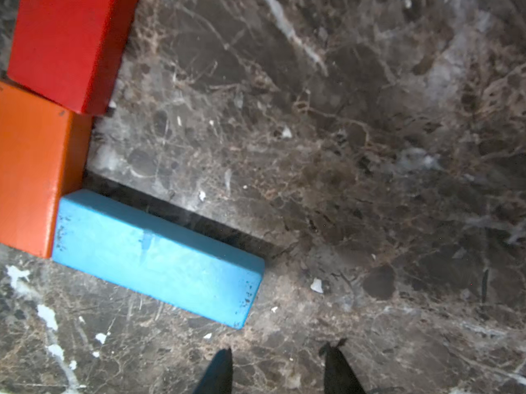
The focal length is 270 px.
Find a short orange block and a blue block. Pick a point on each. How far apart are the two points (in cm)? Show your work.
Short orange block: at (37, 134), depth: about 10.3 cm
Blue block: at (118, 243), depth: about 11.4 cm
Difference in the image plane: about 4.6 cm
Depth difference = 11.4 - 10.3 = 1.1 cm
Straight-line distance = sqrt(difference in the image plane^2 + depth difference^2) = sqrt(4.6^2 + 1.1^2) = 4.7 cm
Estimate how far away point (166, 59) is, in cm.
10.8
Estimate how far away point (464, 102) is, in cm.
11.0
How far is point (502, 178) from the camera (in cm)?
11.7
